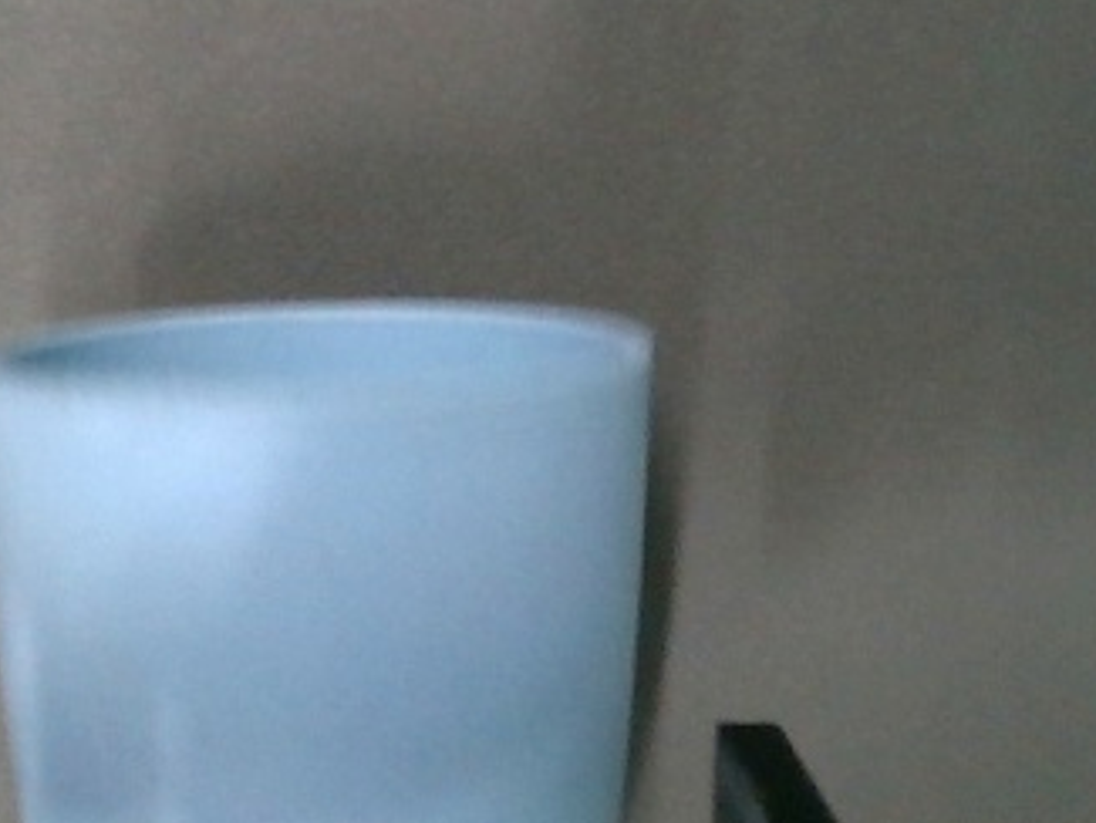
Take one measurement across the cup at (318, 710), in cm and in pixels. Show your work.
Physical size ≈ 7.2 cm
Opposite edges: (8, 710), (628, 710)
Size in pixels = 628 − 8 = 620 px
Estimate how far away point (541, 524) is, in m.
0.137
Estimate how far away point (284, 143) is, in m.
0.184
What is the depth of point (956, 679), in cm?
19.6
